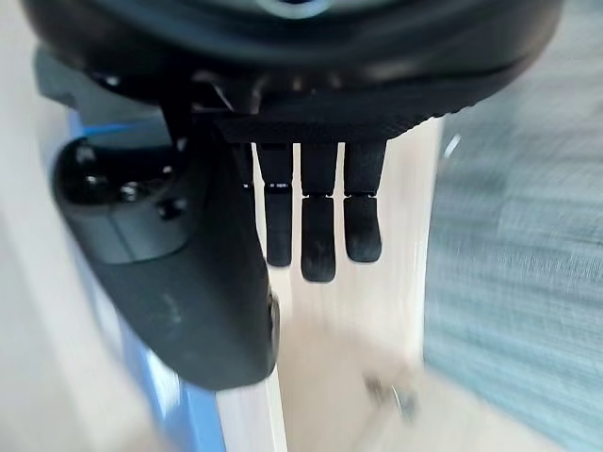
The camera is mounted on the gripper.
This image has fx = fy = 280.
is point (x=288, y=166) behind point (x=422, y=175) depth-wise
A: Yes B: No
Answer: B
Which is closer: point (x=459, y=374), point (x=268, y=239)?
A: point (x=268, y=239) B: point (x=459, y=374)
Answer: A
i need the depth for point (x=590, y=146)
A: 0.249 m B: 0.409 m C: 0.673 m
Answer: B
